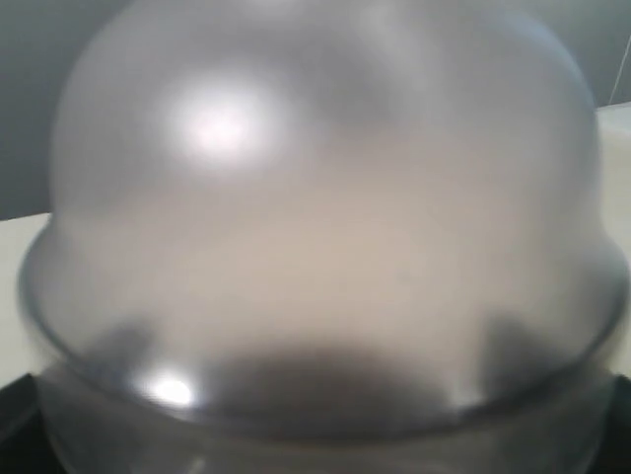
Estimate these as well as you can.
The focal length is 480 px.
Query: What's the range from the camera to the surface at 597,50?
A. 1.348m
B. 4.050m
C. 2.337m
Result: A.
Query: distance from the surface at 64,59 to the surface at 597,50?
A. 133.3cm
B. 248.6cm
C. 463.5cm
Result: A.
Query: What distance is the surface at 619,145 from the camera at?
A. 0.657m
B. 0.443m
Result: A.
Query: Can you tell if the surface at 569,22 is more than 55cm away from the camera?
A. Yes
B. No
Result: A.
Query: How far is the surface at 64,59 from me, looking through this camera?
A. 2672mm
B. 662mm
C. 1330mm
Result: B.
